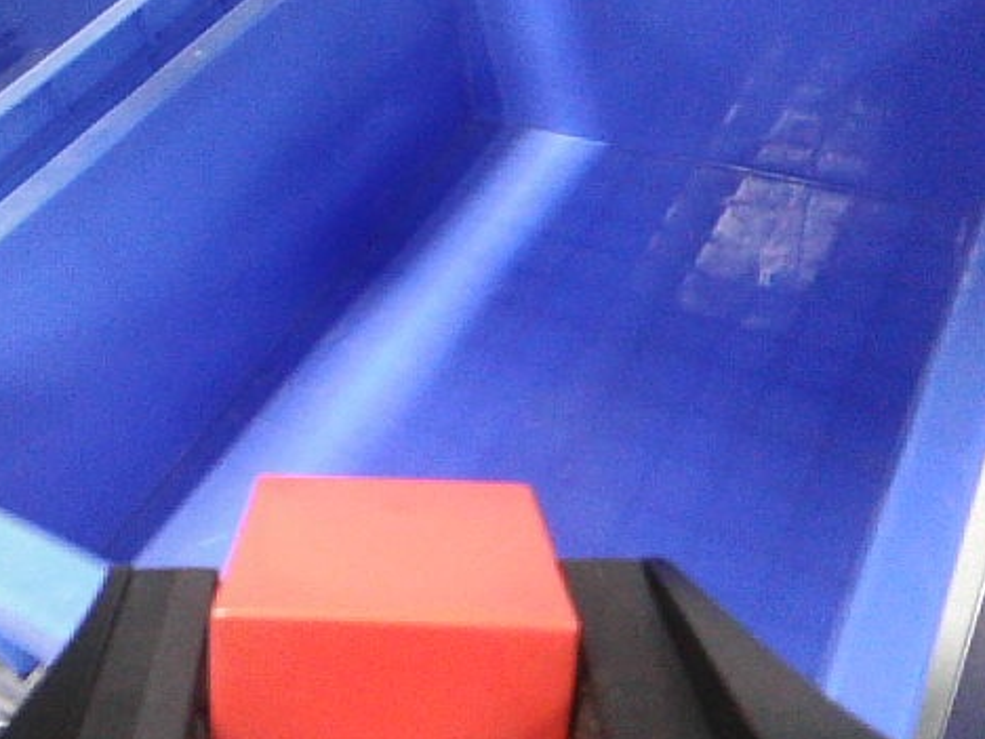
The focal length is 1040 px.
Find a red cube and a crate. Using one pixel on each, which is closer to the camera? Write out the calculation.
Red cube: pixel (394, 626), depth ≈ 9.1 cm
Crate: pixel (647, 217), depth ≈ 57.5 cm
Depths: 9.1 < 57.5
Closer to the camera: red cube
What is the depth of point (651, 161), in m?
0.608
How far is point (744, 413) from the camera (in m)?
0.469
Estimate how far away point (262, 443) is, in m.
0.506
